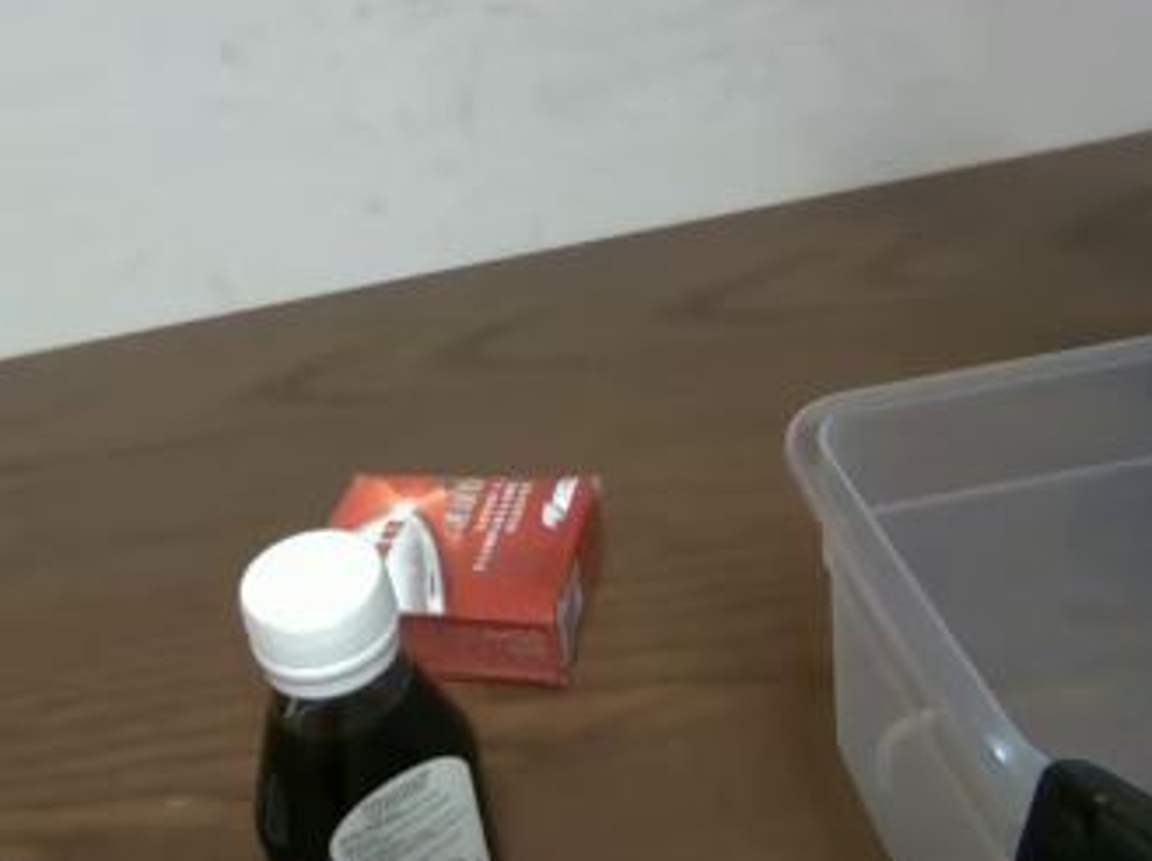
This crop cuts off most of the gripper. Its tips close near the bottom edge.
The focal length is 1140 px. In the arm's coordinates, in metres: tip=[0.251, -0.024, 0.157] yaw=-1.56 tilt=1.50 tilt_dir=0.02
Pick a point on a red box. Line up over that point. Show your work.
Red box: at (488, 540)
Going straight down, the gripper lands: below the picture
Gap right in the picture ≈ -0.007 m
Gap up in the picture ≈ 0.219 m
Picture right, in the arm's axes = (cos(yaw), sin(yaw)) = (cos(-1.56), sin(-1.56)) = (0.011, -1.000)
Picture up, in the arm's axes = (-sin(yaw), cos(yaw)) = (1.000, 0.011)
Move = gap right × picture right + gap up × picture up = -0.007 × (0.011, -1.000) + 0.219 × (1.000, 0.011) = (0.219, 0.009) m
Goal = tip + move = (0.251, -0.024) + (0.219, 0.009) = (0.470, -0.015) m
Distance to move = √(0.219² + 0.009²) = 0.219 m
Lined up to begin with (within 0.02 m)? 0.219 ≥ 0.02, so no
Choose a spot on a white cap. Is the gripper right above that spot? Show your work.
White cap: at (316, 586)
Going straight down, the gripper lands: below the picture
Gap right in the picture ≈ -0.034 m
Gap up in the picture ≈ 0.110 m
Picture right, in the arm's axes = (cos(yaw), sin(yaw)) = (cos(-1.56), sin(-1.56)) = (0.011, -1.000)
Picture up, in the arm's axes = (-sin(yaw), cos(yaw)) = (1.000, 0.011)
Move = gap right × picture right + gap up × picture up = -0.034 × (0.011, -1.000) + 0.110 × (1.000, 0.011) = (0.110, 0.035) m
Goal = tip + move = (0.251, -0.024) + (0.110, 0.035) = (0.361, 0.011) m
Distance to move = √(0.110² + 0.035²) = 0.115 m
Lined up (within 0.02 m)? 0.115 ≥ 0.02, so no
